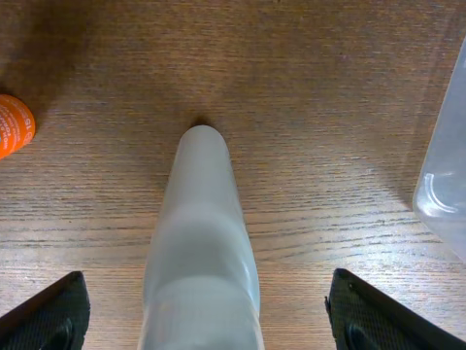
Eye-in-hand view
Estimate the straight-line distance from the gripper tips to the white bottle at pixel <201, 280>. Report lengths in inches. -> That's about 0.8 in.
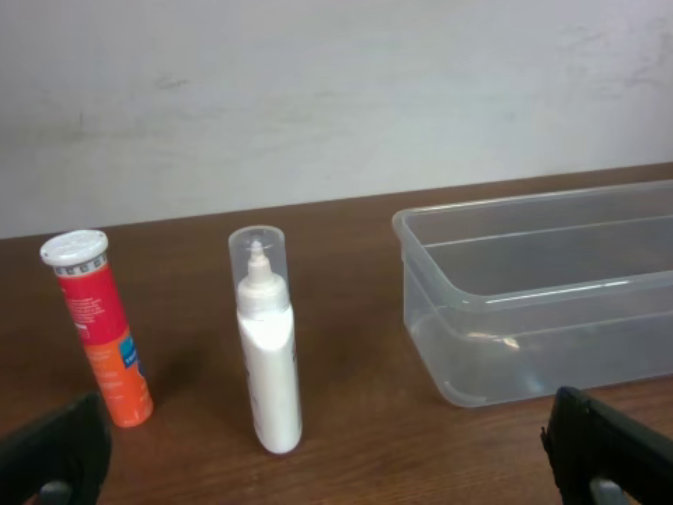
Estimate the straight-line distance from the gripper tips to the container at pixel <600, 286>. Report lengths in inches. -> That's about 9.3 in.
